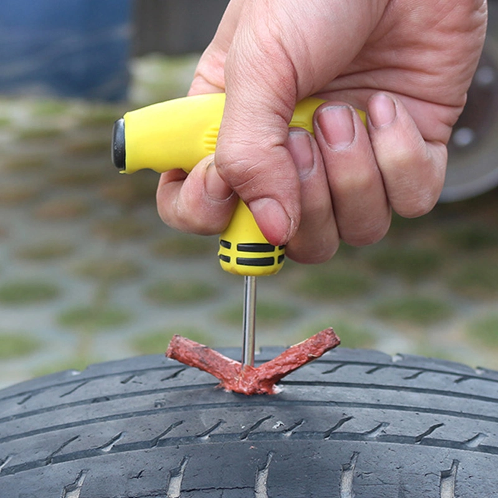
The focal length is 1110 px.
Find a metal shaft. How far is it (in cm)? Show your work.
Position in the image: (249, 321)
Opposite edges: (248, 364), (250, 276)
Apparent span = √((250 - 248)² + (364 - 276)²) = 88 px
Real span ≈ 3.1 cm
Depth = focal length × real span / apparent span = 1110 × 3.1 / 88 = 39.1 cm
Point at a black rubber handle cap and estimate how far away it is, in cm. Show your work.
Position in the image: (119, 145)
Opposite edges: (118, 119), (119, 170)
Apparent span = √((119 - 118)² + (170 - 119)²) = 51 px
Real span ≈ 1.8 cm
Depth = focal length × real span / apparent span = 1110 × 1.8 / 51 = 39.2 cm
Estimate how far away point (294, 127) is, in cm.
39.3
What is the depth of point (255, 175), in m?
0.367
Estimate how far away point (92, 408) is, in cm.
38.8
